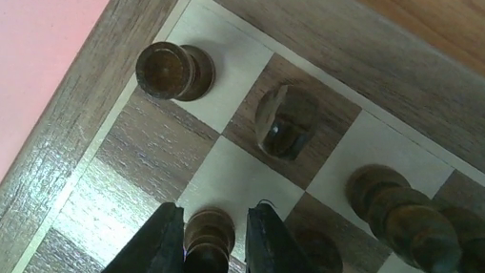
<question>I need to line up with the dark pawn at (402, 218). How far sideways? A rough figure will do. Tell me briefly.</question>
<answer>About 38 mm to the right, I think.</answer>
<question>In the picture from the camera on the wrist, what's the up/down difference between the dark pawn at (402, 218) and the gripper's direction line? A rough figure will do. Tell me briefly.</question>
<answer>Just 16 mm up.</answer>
